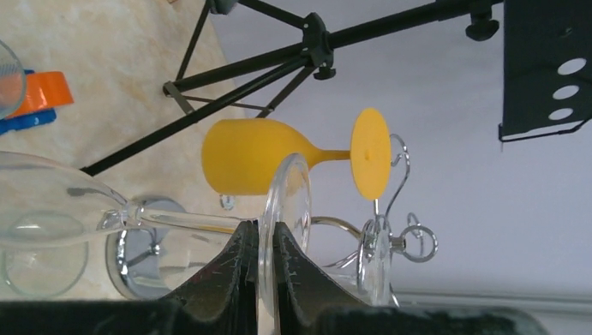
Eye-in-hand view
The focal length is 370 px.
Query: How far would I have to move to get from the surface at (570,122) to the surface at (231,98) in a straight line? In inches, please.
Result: 16.0 in
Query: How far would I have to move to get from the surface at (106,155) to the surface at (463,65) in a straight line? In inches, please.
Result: 21.5 in
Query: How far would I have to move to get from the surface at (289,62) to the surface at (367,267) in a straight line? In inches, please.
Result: 10.2 in
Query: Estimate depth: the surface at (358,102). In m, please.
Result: 0.679 m
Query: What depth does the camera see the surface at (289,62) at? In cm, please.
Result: 42.5 cm
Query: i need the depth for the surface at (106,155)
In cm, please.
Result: 45.7 cm
